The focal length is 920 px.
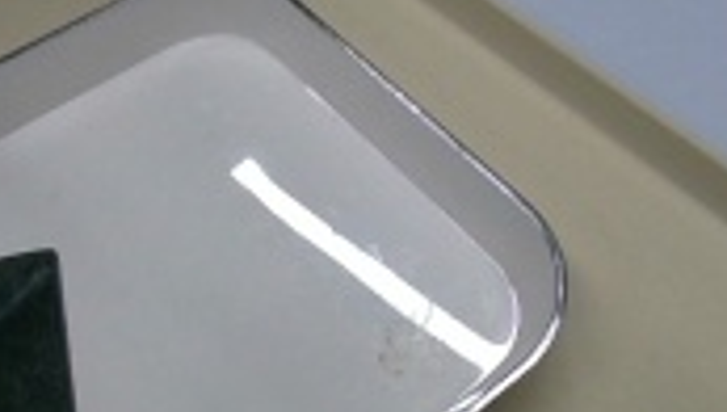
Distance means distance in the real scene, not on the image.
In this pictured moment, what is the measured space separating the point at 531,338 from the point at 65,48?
6.19 inches

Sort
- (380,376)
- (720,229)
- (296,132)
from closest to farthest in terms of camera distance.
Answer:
1. (380,376)
2. (720,229)
3. (296,132)

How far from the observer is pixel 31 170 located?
0.802 ft

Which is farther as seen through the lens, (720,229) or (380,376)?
(720,229)

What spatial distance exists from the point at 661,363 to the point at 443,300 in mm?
53

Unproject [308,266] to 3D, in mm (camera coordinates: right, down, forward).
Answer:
(-13, 15, 226)

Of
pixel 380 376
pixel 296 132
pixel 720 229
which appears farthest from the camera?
pixel 296 132

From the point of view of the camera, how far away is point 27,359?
8.3 cm

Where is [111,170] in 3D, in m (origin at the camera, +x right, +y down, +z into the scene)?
(-0.066, -0.009, 0.244)

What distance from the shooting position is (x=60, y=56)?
0.268m

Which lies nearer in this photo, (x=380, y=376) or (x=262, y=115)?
(x=380, y=376)

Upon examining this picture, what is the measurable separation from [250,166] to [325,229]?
0.095ft

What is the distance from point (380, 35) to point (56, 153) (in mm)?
96

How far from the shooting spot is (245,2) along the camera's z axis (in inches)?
11.03

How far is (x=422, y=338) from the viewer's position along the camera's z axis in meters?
0.214

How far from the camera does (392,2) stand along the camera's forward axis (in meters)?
0.279

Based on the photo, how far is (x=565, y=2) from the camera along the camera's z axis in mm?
283

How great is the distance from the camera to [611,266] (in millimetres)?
224

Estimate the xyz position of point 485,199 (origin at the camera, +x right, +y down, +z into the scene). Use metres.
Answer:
(0.032, -0.002, 0.236)

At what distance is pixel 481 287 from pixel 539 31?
0.080 meters

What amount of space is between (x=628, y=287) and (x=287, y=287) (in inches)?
3.27

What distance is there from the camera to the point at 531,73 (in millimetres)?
257
